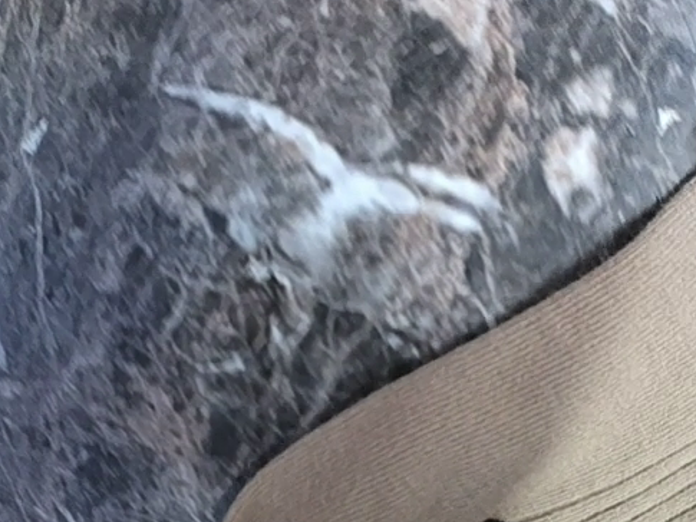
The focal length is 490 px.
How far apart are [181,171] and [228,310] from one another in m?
0.03

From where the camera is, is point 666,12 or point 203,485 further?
point 203,485

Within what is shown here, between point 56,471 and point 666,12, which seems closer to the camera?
point 666,12

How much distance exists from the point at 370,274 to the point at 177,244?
4.1cm

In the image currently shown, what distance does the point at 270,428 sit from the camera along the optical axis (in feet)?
0.33

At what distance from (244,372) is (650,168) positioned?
0.297ft

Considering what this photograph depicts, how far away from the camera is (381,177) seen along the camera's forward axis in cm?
9.0

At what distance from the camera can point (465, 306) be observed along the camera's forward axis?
89mm

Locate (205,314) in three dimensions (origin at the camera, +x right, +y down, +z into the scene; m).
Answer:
(-0.030, 0.011, 0.100)

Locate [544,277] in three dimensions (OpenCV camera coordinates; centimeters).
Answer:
(3.6, 0.3, 8.6)

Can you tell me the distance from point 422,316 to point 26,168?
0.10m

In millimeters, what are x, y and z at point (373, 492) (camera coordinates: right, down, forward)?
(6, 46, 91)

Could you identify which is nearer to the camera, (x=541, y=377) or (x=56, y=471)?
(x=541, y=377)

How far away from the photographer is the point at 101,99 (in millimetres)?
99

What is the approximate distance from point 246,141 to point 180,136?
0.01 metres

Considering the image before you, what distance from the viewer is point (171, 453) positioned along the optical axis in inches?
4.16

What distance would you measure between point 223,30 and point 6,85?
66 mm

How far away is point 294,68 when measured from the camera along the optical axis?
91 millimetres

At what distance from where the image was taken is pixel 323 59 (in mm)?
89

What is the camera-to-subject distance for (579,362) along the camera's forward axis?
3.25 inches

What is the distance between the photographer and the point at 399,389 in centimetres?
9.0
